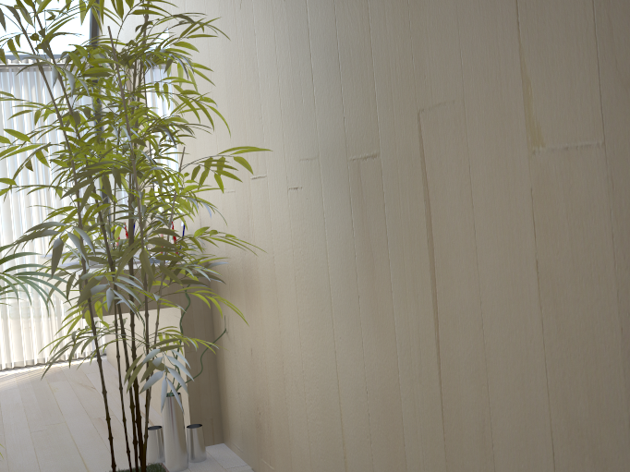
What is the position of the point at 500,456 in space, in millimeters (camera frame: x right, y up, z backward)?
(354, -421, -1583)

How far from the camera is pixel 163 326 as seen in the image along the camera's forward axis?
3.77 m

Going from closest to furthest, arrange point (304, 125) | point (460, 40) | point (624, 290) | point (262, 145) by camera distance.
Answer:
1. point (624, 290)
2. point (460, 40)
3. point (304, 125)
4. point (262, 145)

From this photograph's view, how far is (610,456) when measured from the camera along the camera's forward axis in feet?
4.27

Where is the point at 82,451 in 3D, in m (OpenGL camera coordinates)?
(-1.00, -0.92, -3.53)

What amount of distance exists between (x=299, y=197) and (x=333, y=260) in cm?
28

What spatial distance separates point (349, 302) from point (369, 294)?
13 cm

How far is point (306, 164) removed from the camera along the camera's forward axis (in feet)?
7.69

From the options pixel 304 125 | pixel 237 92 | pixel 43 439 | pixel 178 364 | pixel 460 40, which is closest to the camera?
pixel 460 40

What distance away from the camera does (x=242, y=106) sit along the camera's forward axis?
2.83 meters

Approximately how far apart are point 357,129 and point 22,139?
0.87 metres

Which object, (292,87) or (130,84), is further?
(130,84)

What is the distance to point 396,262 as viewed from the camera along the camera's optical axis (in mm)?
1892

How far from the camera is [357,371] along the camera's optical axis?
215 cm

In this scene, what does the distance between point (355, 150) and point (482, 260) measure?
0.58 m

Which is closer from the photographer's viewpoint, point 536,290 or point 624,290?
point 624,290

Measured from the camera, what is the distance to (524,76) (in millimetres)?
1398

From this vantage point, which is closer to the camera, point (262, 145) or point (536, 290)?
point (536, 290)

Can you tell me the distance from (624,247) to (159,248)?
4.19ft

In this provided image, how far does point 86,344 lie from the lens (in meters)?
2.11

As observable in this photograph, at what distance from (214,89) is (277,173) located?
72cm

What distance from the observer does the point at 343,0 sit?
2.02m

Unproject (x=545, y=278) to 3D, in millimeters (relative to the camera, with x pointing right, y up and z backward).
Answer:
(393, -72, -1402)
